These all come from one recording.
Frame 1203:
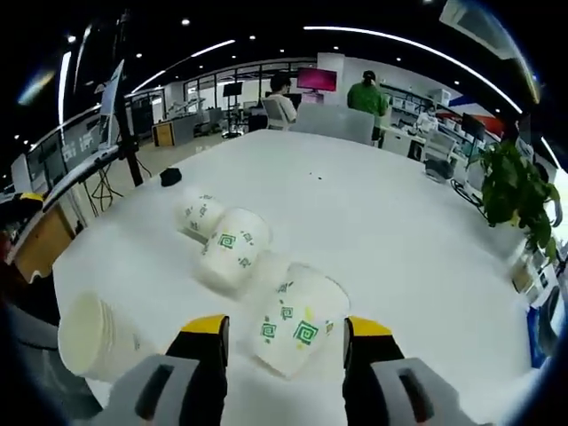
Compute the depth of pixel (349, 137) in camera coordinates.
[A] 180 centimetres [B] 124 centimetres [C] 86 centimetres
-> C
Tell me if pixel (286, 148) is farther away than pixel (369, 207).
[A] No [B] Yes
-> B
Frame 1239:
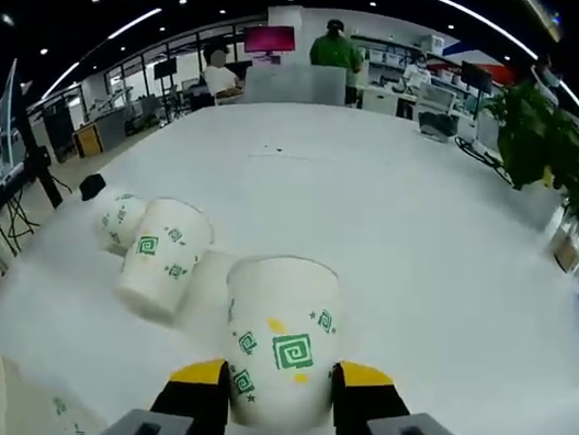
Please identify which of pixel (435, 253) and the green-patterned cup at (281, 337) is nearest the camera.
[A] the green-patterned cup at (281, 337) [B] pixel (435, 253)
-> A
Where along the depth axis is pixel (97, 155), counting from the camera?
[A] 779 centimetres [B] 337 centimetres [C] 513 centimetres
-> B
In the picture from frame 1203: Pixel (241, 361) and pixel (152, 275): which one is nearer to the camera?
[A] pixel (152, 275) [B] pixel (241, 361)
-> B
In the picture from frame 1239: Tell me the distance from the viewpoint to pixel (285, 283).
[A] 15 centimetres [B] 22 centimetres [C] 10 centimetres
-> C
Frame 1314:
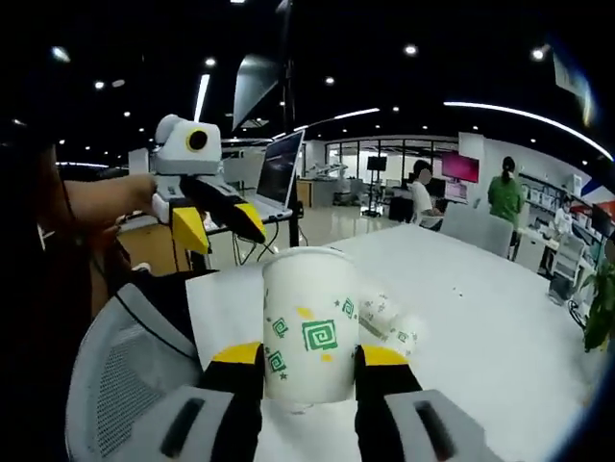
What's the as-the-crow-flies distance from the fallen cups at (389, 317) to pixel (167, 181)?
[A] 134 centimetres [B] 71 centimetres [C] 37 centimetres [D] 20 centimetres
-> C
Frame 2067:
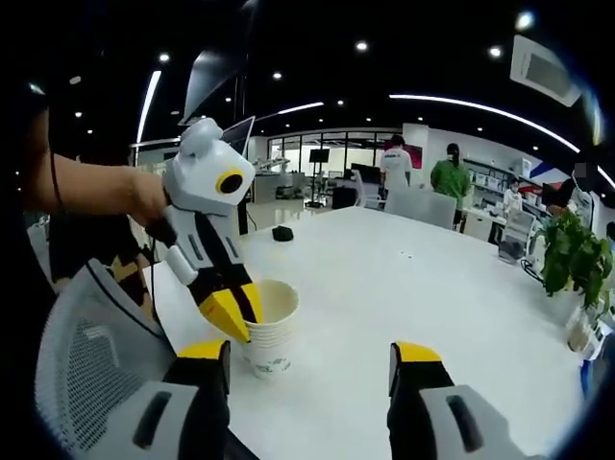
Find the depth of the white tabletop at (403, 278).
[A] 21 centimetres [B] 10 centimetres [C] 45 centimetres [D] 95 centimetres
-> C
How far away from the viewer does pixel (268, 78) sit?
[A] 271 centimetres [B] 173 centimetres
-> A
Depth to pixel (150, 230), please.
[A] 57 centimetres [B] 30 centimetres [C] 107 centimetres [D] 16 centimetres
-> D
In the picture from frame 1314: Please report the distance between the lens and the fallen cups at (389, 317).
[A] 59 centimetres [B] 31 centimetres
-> B
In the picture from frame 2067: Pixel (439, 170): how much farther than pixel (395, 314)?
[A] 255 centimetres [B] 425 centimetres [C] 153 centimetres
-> C
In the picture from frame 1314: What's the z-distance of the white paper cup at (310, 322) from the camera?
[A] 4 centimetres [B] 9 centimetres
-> B
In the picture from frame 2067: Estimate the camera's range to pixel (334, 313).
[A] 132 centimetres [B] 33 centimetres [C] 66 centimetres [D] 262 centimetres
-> B
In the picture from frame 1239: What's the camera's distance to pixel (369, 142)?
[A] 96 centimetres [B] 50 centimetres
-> B
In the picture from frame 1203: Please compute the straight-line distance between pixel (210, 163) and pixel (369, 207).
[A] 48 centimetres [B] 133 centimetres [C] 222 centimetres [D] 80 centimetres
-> A
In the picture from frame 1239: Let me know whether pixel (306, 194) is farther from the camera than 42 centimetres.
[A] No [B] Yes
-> A
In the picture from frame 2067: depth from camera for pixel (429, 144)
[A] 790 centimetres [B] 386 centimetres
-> B
